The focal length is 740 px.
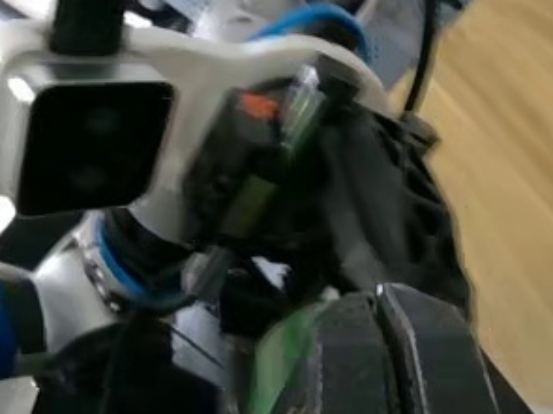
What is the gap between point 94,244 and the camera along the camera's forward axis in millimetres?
331

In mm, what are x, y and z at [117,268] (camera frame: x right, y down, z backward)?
(-69, 28, -323)

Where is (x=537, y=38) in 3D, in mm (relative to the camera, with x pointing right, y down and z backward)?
(246, -158, -680)

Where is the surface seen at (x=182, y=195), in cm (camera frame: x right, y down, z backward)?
(-2.9, -0.3, -23.2)

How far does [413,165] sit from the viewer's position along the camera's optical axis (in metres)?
0.184

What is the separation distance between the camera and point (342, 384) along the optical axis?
0.070 metres

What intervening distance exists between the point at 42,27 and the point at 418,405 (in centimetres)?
15.6

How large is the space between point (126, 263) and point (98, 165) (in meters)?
0.130

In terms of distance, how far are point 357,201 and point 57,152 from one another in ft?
0.248

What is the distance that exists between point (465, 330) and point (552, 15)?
0.675 metres

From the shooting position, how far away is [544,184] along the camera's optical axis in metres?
0.567

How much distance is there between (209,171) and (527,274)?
392 millimetres

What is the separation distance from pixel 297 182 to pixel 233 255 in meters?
0.080

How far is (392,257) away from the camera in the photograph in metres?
0.156

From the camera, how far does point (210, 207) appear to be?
0.212 meters

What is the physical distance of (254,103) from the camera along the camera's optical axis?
7.59 inches

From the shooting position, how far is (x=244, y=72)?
0.198 meters

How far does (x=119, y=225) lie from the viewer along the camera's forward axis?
1.014 ft
